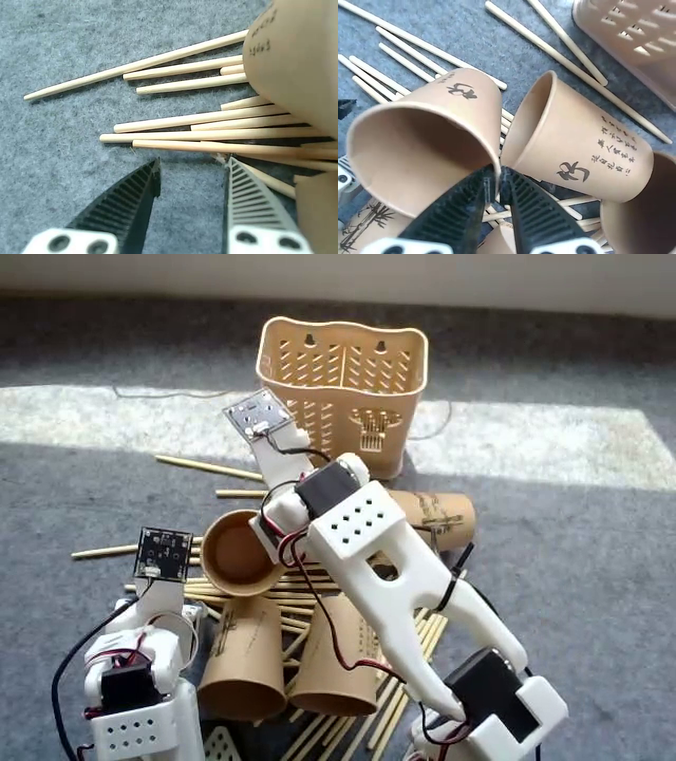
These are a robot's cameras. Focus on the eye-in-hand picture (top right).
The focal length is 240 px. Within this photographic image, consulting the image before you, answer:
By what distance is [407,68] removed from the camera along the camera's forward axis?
0.20 metres

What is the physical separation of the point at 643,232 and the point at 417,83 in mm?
203

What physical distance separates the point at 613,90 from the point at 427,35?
6.35 inches

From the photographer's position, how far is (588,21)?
0.18m

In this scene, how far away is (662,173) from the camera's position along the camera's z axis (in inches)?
5.99

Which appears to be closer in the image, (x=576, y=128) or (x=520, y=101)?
(x=576, y=128)

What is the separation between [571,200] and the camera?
0.21m

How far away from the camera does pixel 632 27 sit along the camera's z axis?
0.15 m

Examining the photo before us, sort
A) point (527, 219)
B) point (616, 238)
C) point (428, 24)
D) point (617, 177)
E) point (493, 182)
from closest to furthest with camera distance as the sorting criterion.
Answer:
point (527, 219), point (493, 182), point (617, 177), point (616, 238), point (428, 24)

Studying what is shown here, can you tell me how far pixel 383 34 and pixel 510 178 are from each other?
16.8 centimetres

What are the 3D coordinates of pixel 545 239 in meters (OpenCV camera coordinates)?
(0.011, 0.037, 0.080)

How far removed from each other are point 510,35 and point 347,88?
14.8 cm

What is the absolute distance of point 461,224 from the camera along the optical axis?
87 millimetres

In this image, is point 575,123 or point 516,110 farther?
point 516,110

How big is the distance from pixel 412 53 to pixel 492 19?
71 mm

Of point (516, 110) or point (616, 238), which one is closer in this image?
point (616, 238)

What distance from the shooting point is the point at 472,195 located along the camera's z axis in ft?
0.33

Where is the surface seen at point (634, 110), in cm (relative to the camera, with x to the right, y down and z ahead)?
(10.2, -1.4, 20.0)

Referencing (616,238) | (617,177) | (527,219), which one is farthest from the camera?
(616,238)

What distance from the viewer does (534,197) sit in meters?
0.10

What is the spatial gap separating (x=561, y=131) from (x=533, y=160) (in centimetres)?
2.3

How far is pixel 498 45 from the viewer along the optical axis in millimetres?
198

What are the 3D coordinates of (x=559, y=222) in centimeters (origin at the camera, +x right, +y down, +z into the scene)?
(1.7, 3.5, 8.7)
